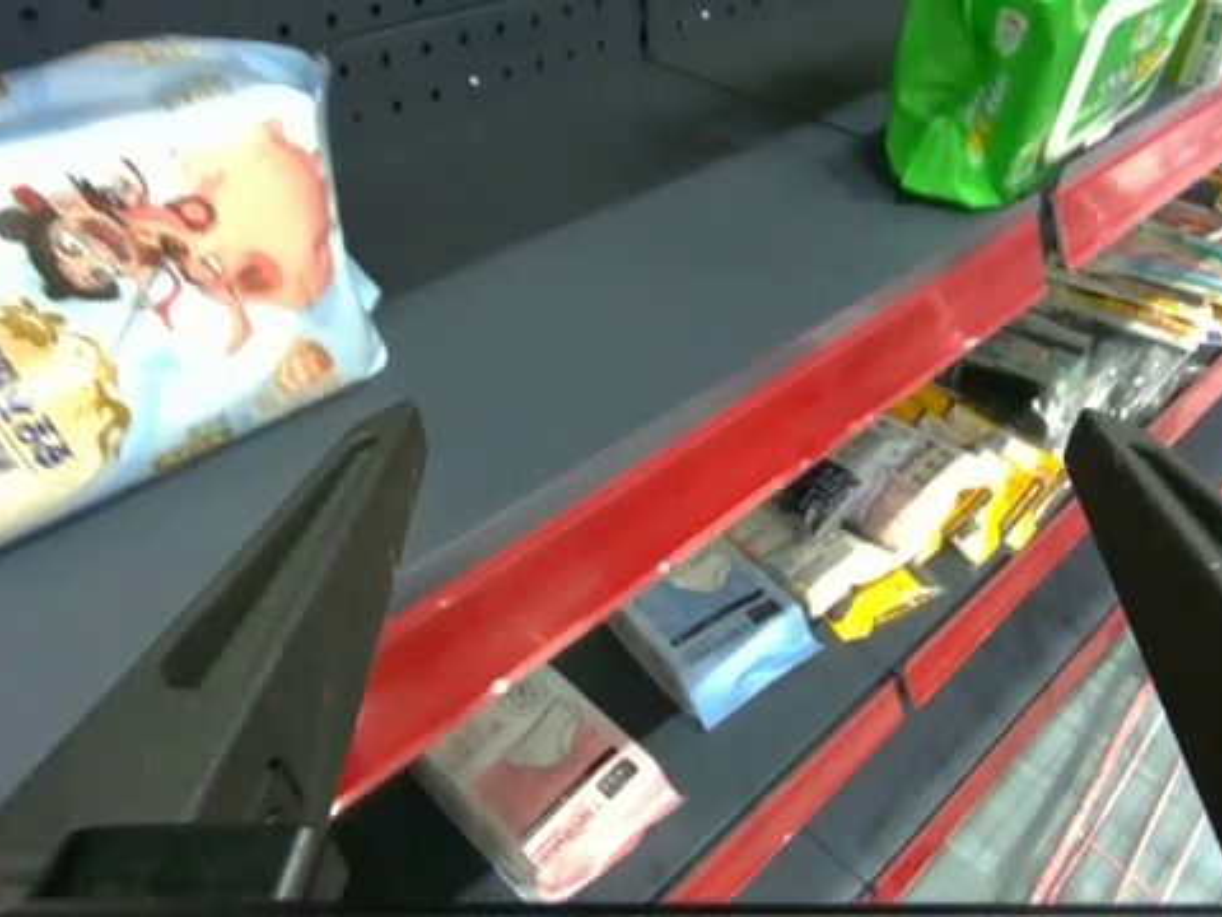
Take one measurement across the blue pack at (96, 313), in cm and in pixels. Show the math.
Actual span ≈ 12.0 cm
Edges: (31, 69), (141, 480)
Apparent span = √((141 − 31)² + (480 − 69)²) = 425 px
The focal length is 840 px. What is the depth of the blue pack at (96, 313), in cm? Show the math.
Distance from the camera = focal length × actual span ÷ apparent span = 840 × 12.0 ÷ 425 = 23.7 cm
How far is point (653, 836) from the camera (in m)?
0.602
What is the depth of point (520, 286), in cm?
35.7
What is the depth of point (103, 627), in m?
0.236
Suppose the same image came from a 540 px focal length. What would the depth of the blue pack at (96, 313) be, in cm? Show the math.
Distance from the camera = focal length × actual span ÷ apparent span = 540 × 12.0 ÷ 425 = 15.2 cm
